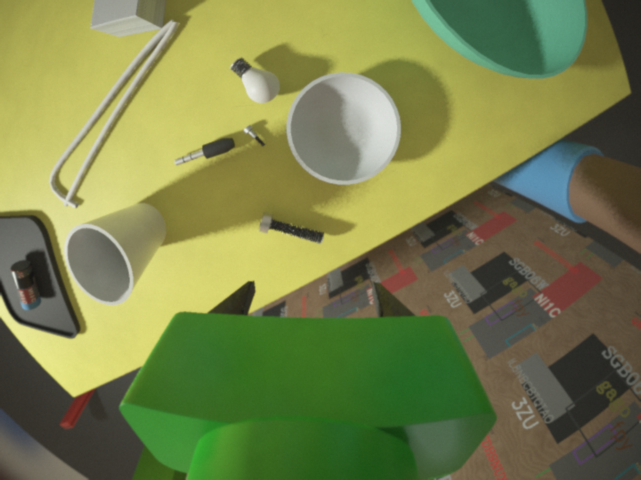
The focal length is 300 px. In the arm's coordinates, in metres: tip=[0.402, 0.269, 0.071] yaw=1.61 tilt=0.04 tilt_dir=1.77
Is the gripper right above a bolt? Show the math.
Bolt: at (289, 228)
Going straight down, the gripper lands at: (312, 217)
Offset right in the picture: about -0.019 m
Offset up in the picture: about -0.006 m
Picture right, in the arm's axes = (cos(yaw), sin(yaw)) = (cos(1.61), sin(1.61)) = (-0.039, 0.999)
Picture up, in the arm's axes = (-sin(yaw), cos(yaw)) = (-0.999, -0.039)
Move = offset right * picture right + offset up * picture up = -0.019 * (-0.039, 0.999) + (-0.006) * (-0.999, -0.039) = (0.007, -0.019) m
New position = tip + move = (0.402, 0.269) + (0.007, -0.019) = (0.409, 0.250) m
Length of the move = sqrt(0.007^2 + (-0.019)^2) = 0.02025 m
Lined up (within 0.02 m)? 0.02025 >= 0.02, so no
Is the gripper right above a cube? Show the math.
Cube: at (127, 16)
Going straight down, the gripper lands at: (312, 217)
Offset right in the picture: about -0.139 m
Offset up in the picture: about 0.182 m
Picture right, in the arm's axes = (cos(yaw), sin(yaw)) = (cos(1.61), sin(1.61)) = (-0.039, 0.999)
Picture up, in the arm's axes = (-sin(yaw), cos(yaw)) = (-0.999, -0.039)
Move = offset right * picture right + offset up * picture up = -0.139 * (-0.039, 0.999) + 0.182 * (-0.999, -0.039) = (-0.176, -0.146) m
New position = tip + move = (0.402, 0.269) + (-0.176, -0.146) = (0.226, 0.123) m
Length of the move = sqrt((-0.176)^2 + (-0.146)^2) = 0.229 m
Lined up (within 0.02 m)? 0.229 >= 0.02, so no
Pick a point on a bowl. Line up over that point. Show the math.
Bowl: at (344, 128)
Going straight down, the gripper lands at: (312, 217)
Offset right in the picture: about 0.027 m
Offset up in the picture: about 0.079 m
Picture right, in the arm's axes = (cos(yaw), sin(yaw)) = (cos(1.61), sin(1.61)) = (-0.039, 0.999)
Picture up, in the arm's axes = (-sin(yaw), cos(yaw)) = (-0.999, -0.039)
Move = offset right * picture right + offset up * picture up = 0.027 * (-0.039, 0.999) + 0.079 * (-0.999, -0.039) = (-0.080, 0.024) m
New position = tip + move = (0.402, 0.269) + (-0.080, 0.024) = (0.322, 0.293) m
Length of the move = sqrt((-0.080)^2 + 0.024^2) = 0.084 m
Lined up before the move (within 0.02 m)? 0.084 >= 0.02, so no
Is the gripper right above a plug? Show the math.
Plug: at (208, 150)
Going straight down, the gripper lands at: (312, 217)
Offset right in the picture: about -0.085 m
Offset up in the picture: about 0.064 m
Picture right, in the arm's axes = (cos(yaw), sin(yaw)) = (cos(1.61), sin(1.61)) = (-0.039, 0.999)
Picture up, in the arm's axes = (-sin(yaw), cos(yaw)) = (-0.999, -0.039)
Move = offset right * picture right + offset up * picture up = -0.085 * (-0.039, 0.999) + 0.064 * (-0.999, -0.039) = (-0.061, -0.087) m
New position = tip + move = (0.402, 0.269) + (-0.061, -0.087) = (0.341, 0.182) m
Length of the move = sqrt((-0.061)^2 + (-0.087)^2) = 0.106 m
Lined up (within 0.02 m)? 0.106 >= 0.02, so no
